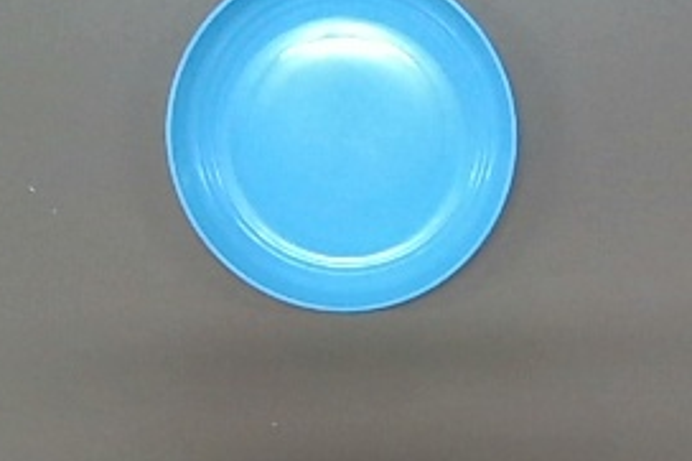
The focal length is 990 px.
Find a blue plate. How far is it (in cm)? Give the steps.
Location: (339, 118)
Edge pixels: (169, 133), (515, 133)
Size in pixels = 515 − 169 = 346 px
Physical size ≈ 19.6 cm
Depth = focal length × physical size ÷ size in pixels = 990 × 19.6 ÷ 346 = 56.1 cm
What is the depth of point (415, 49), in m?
0.561
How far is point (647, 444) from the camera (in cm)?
62.0
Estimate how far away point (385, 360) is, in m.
0.608
